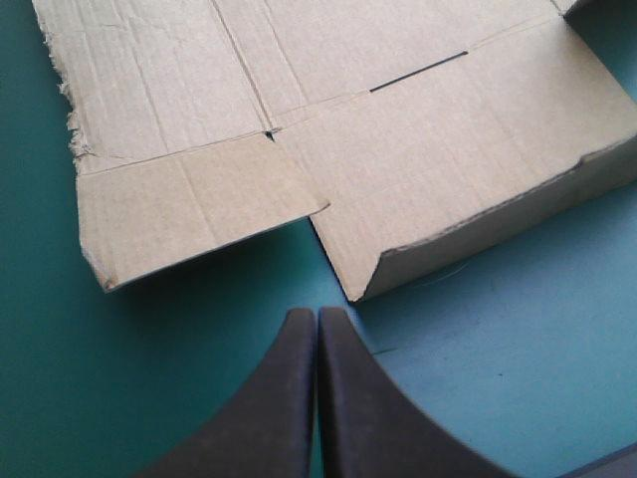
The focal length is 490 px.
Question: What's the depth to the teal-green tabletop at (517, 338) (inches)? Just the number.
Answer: 8.4

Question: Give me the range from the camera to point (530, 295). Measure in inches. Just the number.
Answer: 8.6

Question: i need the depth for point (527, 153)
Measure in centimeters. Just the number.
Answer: 24.2

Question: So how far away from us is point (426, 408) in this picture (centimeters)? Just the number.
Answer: 20.5

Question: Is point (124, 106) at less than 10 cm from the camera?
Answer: no

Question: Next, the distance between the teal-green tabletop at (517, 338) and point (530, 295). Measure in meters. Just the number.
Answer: 0.020

